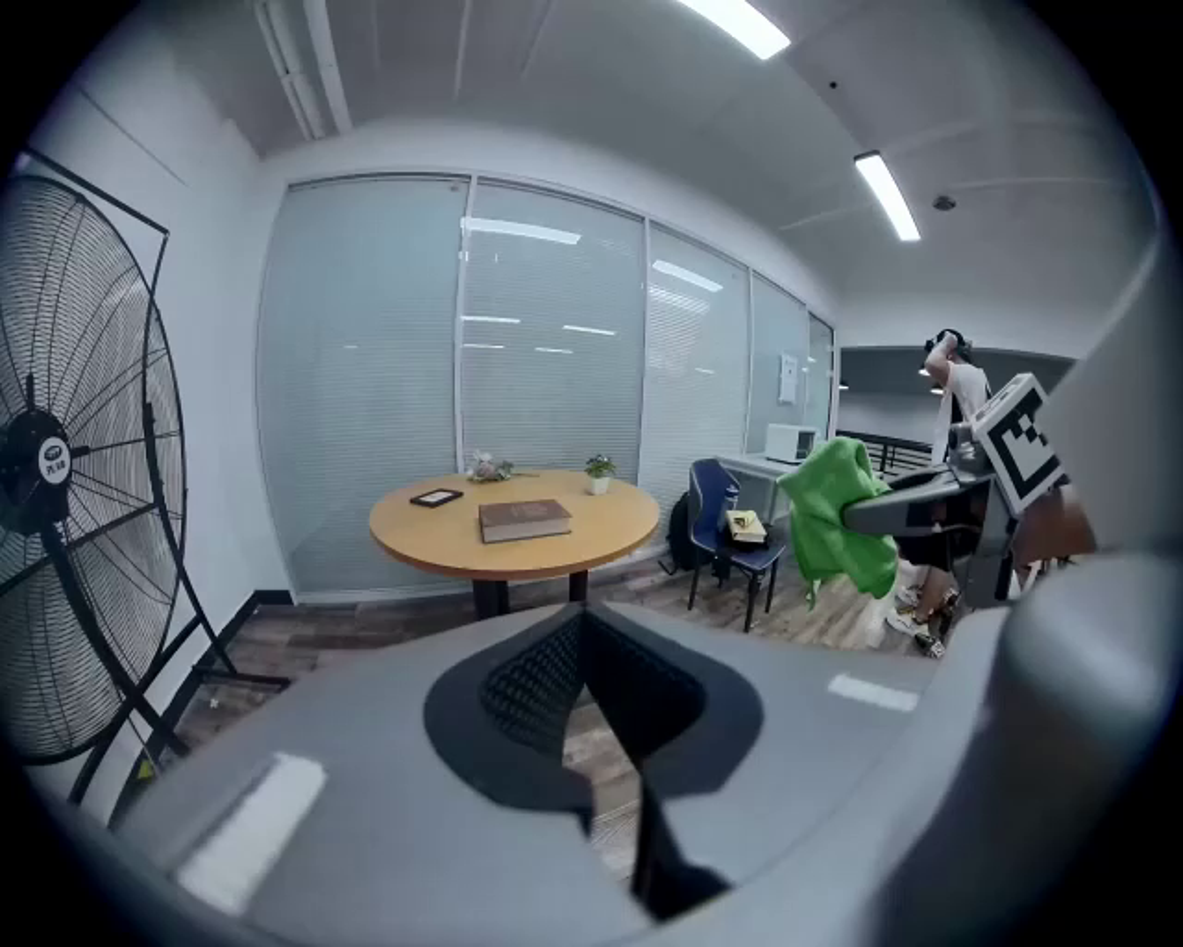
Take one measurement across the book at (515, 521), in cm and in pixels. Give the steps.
Real size ≈ 21.8 cm
Opposite edges: (479, 524), (569, 518)
Apparent size = √((569 − 479)² + (524 − 518)²) = 90 px
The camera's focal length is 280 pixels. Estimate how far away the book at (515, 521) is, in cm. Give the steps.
Depth = focal length × real size / apparent size = 280 × 21.8 / 90 = 67.8 cm
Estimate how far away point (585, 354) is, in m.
1.52
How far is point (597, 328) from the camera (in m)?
1.52
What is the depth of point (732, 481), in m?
1.52
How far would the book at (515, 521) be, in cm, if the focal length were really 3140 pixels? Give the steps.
Depth = focal length × real size / apparent size = 3140 × 21.8 / 90 = 760.6 cm
